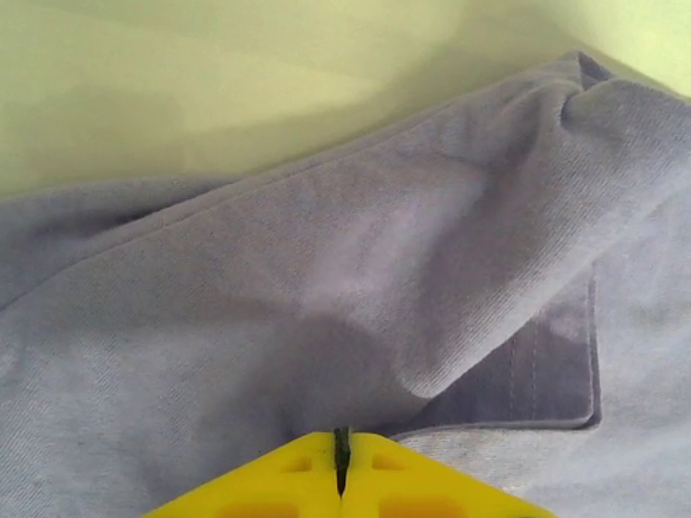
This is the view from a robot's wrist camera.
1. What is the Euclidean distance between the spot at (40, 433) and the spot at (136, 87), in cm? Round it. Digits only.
8
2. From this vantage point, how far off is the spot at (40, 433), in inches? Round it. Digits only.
5
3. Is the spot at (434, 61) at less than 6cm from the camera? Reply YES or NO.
NO.
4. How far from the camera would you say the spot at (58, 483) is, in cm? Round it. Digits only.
12
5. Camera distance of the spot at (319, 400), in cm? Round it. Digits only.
13
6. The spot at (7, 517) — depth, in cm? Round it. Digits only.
12
